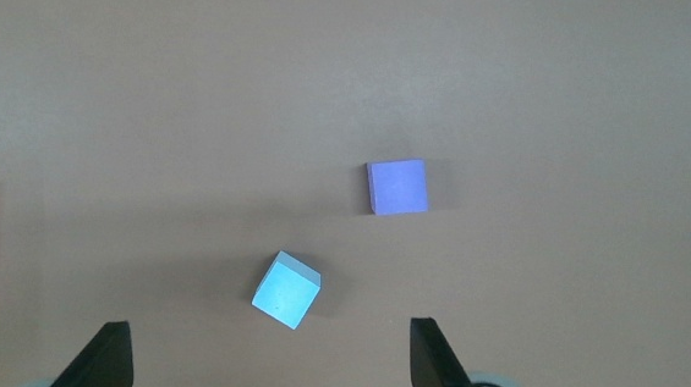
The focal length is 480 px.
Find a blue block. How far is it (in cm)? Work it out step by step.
Position in the image: (288, 291)
Opposite edges: (272, 315), (303, 264)
Size in the image = sqrt((303 - 272)^2 + (315 - 264)^2) = 60 px
Physical size ≈ 7.0 cm
Depth = focal length * physical size / size in the image = 480 * 7.0 / 60 = 56.0 cm
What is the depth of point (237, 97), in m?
0.604
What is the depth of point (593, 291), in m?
0.594
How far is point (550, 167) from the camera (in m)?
0.592
